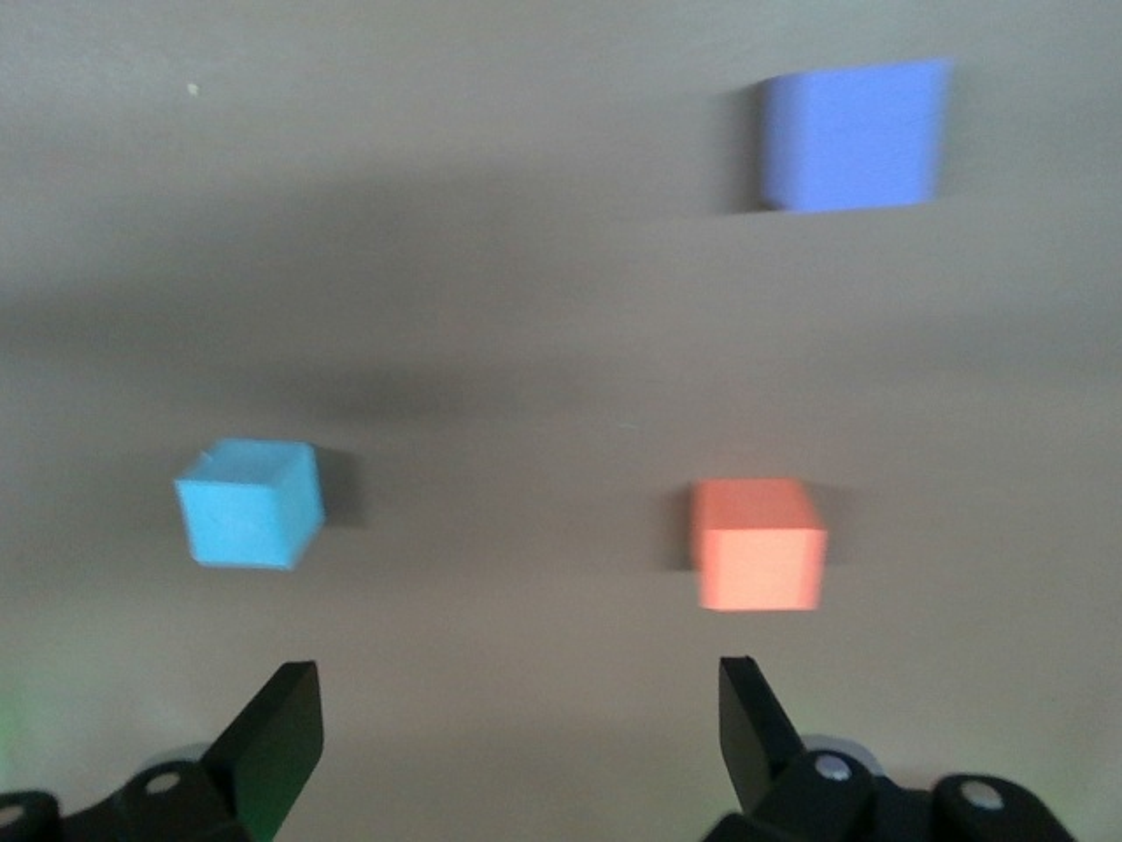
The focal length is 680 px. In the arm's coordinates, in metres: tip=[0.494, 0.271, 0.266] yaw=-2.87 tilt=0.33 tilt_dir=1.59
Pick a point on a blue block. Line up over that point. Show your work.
Blue block: pixel (253, 500)
Going straight down, the gripper lands at: (579, 331)
Gap right in the picture ≈ -0.193 m
Gap up in the picture ≈ -0.088 m
Picture right, in the arm's axes = (cos(yaw), sin(yaw)) = (cos(-2.87), sin(-2.87)) = (-0.963, -0.268)
Picture up, in the arm's axes = (-sin(yaw), cos(yaw)) = (0.268, -0.963)
Move = gap right · picture right + gap up · picture up = -0.193 · (-0.963, -0.268) + (-0.088) · (0.268, -0.963) = (0.162, 0.136) m
Goal = tip + move = (0.494, 0.271) + (0.162, 0.136) = (0.656, 0.407) m
Distance to move = √(0.162² + 0.136²) = 0.212 m
Lined up before the move (within 0.02 m)? 0.212 ≥ 0.02, so no
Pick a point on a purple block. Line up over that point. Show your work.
Purple block: pixel (854, 135)
Going straight down, the gripper lands at: (579, 331)
Gap right in the picture ≈ 0.127 m
Gap up in the picture ≈ 0.110 m
Picture right, in the arm's axes = (cos(yaw), sin(yaw)) = (cos(-2.87), sin(-2.87)) = (-0.963, -0.268)
Picture up, in the arm's axes = (-sin(yaw), cos(yaw)) = (0.268, -0.963)
Move = gap right · picture right + gap up · picture up = 0.127 · (-0.963, -0.268) + 0.110 · (0.268, -0.963) = (-0.093, -0.140) m
Goal = tip + move = (0.494, 0.271) + (-0.093, -0.140) = (0.401, 0.131) m
Distance to move = √((-0.093)² + (-0.140)²) = 0.168 m
Lined up before the move (within 0.02 m)? 0.168 ≥ 0.02, so no
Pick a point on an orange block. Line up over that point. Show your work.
Orange block: pixel (759, 541)
Going straight down, the gripper lands at: (579, 331)
Gap right in the picture ≈ 0.110 m
Gap up in the picture ≈ -0.114 m
Picture right, in the arm's axes = (cos(yaw), sin(yaw)) = (cos(-2.87), sin(-2.87)) = (-0.963, -0.268)
Picture up, in the arm's axes = (-sin(yaw), cos(yaw)) = (0.268, -0.963)
Move = gap right · picture right + gap up · picture up = 0.110 · (-0.963, -0.268) + (-0.114) · (0.268, -0.963) = (-0.136, 0.080) m
Goal = tip + move = (0.494, 0.271) + (-0.136, 0.080) = (0.358, 0.351) m
Distance to move = √((-0.136)² + 0.080²) = 0.158 m
Lined up before the move (within 0.02 m)? 0.158 ≥ 0.02, so no
